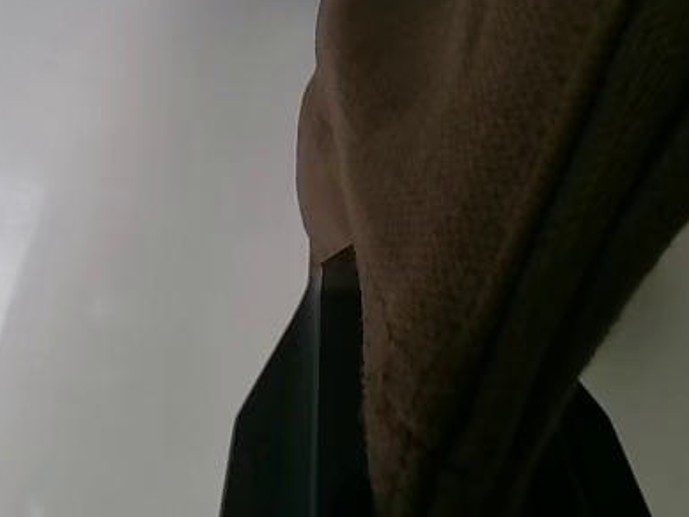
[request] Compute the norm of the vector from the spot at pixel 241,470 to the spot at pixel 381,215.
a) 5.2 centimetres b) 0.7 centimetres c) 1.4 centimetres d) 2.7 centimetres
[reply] d
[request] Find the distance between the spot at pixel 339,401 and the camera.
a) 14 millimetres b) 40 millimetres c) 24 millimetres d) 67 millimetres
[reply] d
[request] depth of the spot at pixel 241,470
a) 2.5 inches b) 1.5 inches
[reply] a
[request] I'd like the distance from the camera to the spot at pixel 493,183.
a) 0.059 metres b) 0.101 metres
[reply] a
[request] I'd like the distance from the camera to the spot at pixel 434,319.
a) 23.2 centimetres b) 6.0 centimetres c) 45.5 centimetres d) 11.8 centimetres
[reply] b
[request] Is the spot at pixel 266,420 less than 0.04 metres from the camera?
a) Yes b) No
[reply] b
